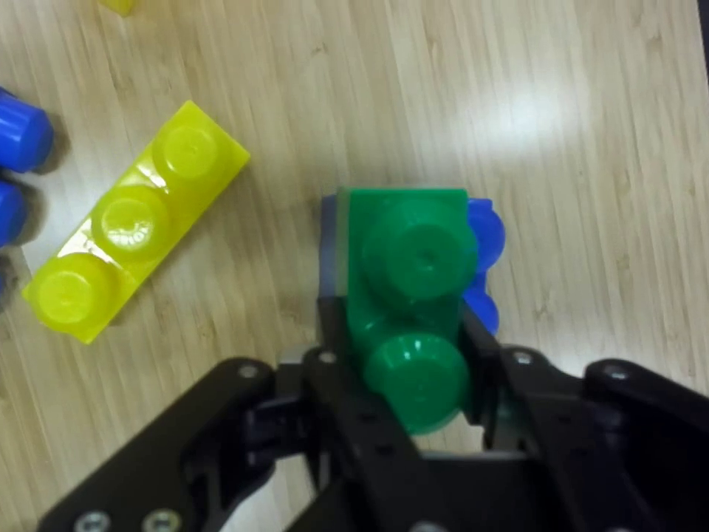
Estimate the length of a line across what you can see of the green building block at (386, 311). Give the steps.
Physical span ≈ 2.9 cm
Edge pixels: (346, 311), (459, 311)
Apparent span = 459 - 346 = 113 px
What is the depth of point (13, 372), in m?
0.235
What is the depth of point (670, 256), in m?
0.273
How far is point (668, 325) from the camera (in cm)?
27.7
